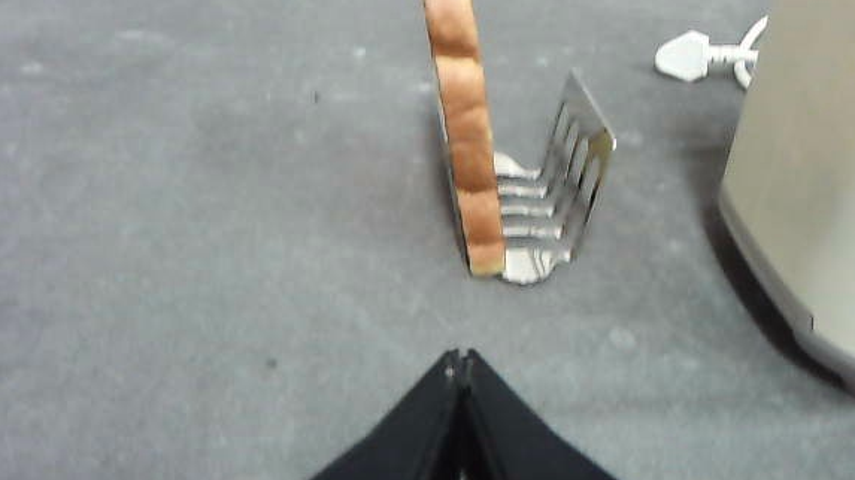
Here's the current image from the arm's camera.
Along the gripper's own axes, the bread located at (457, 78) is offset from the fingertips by 0.00 meters to the left, 0.04 meters up and 0.14 meters forward.
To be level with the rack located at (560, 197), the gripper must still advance 0.23 meters.
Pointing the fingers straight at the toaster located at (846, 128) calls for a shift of 0.13 meters to the right and 0.03 meters up.
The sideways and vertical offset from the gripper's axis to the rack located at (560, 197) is 0.05 meters to the right and 0.04 meters down.
